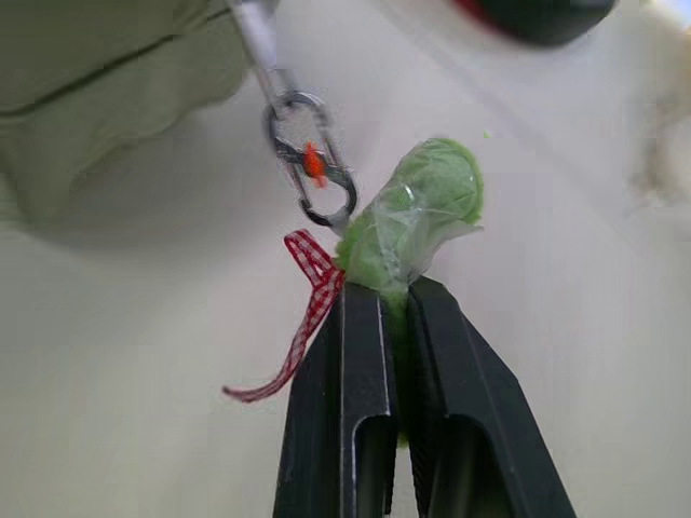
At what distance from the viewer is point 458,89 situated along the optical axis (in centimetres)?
27.0

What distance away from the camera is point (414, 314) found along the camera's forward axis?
7.6 cm

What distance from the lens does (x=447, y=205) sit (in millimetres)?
98

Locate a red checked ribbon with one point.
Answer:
[316, 307]

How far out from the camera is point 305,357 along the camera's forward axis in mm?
68

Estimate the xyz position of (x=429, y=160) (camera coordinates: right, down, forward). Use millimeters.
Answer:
(21, -23, 99)

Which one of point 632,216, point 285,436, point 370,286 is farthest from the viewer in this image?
point 632,216

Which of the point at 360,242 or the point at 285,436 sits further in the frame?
the point at 360,242

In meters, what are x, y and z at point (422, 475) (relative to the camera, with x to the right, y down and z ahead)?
(0.013, 0.034, 0.066)

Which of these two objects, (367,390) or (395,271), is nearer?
(367,390)

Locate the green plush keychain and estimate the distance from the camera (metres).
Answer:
(416, 215), 0.094 metres

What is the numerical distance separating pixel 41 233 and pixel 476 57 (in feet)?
0.916

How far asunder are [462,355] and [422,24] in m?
0.283

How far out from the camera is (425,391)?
6.3 centimetres

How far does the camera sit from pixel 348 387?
61 mm

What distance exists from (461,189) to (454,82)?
0.204 m

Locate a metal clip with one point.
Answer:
[312, 166]

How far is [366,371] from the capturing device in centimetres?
6.3

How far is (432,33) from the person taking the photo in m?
0.286

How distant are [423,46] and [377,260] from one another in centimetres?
24.1
